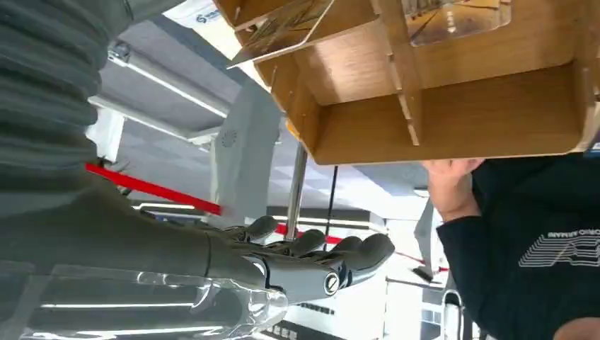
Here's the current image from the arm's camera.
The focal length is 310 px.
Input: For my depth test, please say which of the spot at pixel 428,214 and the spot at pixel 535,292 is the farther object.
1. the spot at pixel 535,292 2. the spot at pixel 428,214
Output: 2.
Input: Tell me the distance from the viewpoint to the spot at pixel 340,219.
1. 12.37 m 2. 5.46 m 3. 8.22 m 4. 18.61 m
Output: 2.
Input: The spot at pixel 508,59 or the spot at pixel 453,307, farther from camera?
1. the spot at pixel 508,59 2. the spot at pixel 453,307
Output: 2.
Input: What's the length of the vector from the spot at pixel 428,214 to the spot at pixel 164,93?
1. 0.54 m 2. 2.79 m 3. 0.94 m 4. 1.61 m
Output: 2.
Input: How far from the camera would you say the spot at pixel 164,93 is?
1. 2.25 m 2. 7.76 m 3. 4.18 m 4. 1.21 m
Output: 1.
